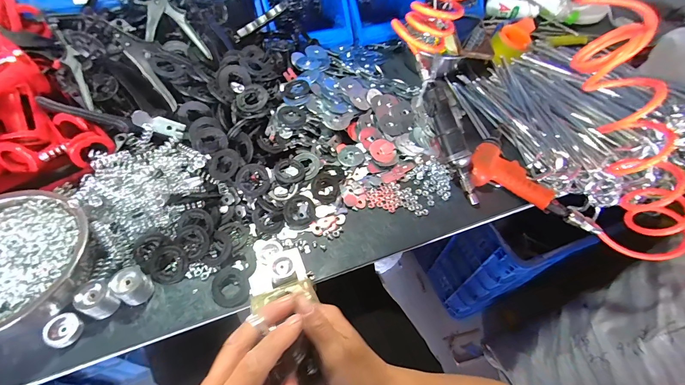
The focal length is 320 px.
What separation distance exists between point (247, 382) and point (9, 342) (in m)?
0.36

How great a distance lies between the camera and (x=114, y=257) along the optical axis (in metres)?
0.42

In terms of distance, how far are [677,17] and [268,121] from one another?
48.74 inches

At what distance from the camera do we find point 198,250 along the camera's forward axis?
433 mm

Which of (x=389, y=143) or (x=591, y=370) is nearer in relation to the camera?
(x=389, y=143)

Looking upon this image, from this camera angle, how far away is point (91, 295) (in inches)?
14.58

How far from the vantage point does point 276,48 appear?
546mm

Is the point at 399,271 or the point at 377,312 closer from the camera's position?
the point at 377,312

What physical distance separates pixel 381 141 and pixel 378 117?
54 mm

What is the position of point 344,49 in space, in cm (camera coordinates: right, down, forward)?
(0.5, -34.1, 75.3)

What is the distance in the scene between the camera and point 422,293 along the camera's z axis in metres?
1.03

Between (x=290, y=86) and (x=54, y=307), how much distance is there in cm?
45.5

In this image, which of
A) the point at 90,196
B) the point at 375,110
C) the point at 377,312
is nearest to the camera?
the point at 90,196

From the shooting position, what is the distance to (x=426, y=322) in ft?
3.29

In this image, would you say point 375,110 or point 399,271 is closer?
point 375,110

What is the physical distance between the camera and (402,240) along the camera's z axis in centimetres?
48.1

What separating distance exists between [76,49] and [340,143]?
15.84 inches

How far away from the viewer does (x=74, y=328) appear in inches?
14.52

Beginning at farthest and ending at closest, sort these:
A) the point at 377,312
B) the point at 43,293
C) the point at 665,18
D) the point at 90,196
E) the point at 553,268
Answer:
the point at 665,18, the point at 553,268, the point at 377,312, the point at 90,196, the point at 43,293

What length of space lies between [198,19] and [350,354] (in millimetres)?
568

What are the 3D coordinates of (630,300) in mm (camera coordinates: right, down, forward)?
(552, 208, 605)

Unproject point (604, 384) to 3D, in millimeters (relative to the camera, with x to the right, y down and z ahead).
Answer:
(512, 376, 618)

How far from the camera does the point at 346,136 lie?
0.58 metres
